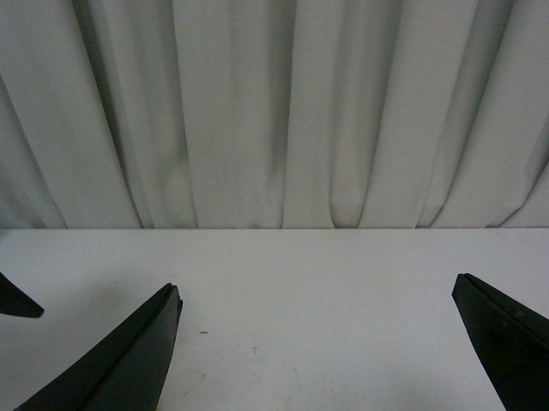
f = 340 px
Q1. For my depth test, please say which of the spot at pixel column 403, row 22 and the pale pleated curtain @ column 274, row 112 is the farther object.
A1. The pale pleated curtain @ column 274, row 112.

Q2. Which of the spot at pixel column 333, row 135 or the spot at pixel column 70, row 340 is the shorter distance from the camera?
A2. The spot at pixel column 70, row 340.

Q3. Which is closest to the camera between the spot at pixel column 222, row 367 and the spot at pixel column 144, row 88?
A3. The spot at pixel column 222, row 367.

